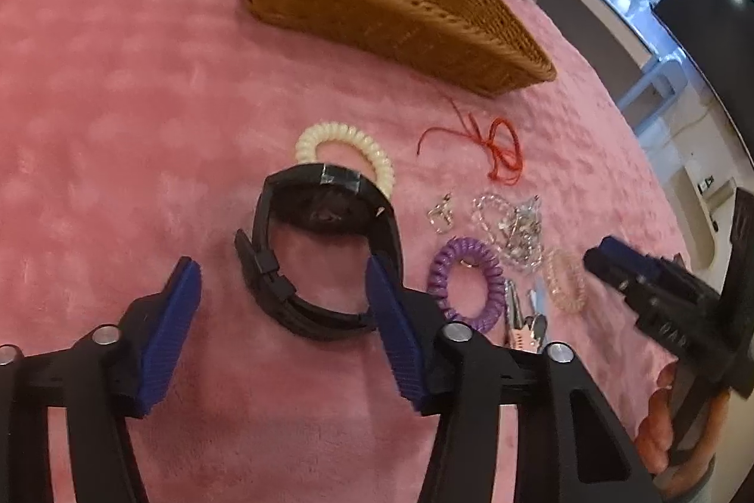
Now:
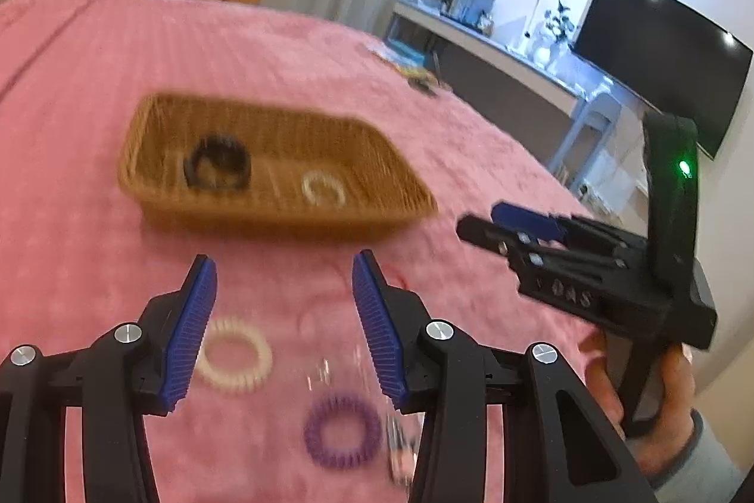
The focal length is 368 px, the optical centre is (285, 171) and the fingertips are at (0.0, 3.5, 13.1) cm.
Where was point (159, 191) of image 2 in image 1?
out of view
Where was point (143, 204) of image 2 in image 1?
out of view
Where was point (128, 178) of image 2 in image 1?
out of view
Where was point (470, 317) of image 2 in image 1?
[568, 201]
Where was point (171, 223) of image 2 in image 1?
[274, 14]
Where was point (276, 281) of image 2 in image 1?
[392, 100]
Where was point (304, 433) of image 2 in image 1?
[428, 274]
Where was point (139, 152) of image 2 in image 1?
out of view
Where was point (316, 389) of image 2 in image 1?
[438, 227]
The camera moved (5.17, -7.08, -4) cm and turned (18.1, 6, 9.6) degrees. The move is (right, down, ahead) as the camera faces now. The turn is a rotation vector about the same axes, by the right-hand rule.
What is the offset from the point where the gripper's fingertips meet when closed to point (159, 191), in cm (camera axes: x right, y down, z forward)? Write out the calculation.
In image 1: out of view, so can't triangulate
Depth ≈ 25.0 cm
Right of the camera ≈ -8.9 cm
Down from the camera ≈ 1.4 cm
From the fingertips = (right, down, depth) - fingertips = (-8.9, 1.4, 25.0) - (0.0, 3.5, 13.1) = (-8.9, -2.1, 11.9) cm
Between the fingers? no
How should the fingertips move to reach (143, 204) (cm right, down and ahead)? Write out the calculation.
In image 1: out of view, so can't triangulate
Depth ≈ 26.2 cm
Right of the camera ≈ -10.7 cm
Down from the camera ≈ 2.5 cm
From the fingertips = (right, down, depth) - fingertips = (-10.7, 2.5, 26.2) - (0.0, 3.5, 13.1) = (-10.7, -1.0, 13.1) cm
Between the fingers? no
